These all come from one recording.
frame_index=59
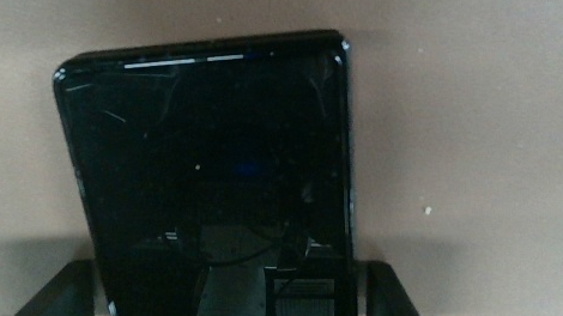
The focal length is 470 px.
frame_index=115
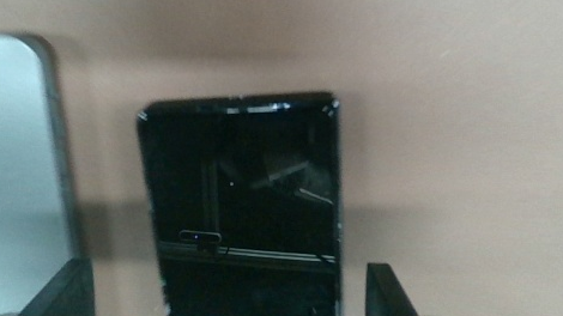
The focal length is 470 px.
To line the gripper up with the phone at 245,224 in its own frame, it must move 18 mm up.
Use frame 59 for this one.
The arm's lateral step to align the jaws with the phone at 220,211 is 1 mm to the left.
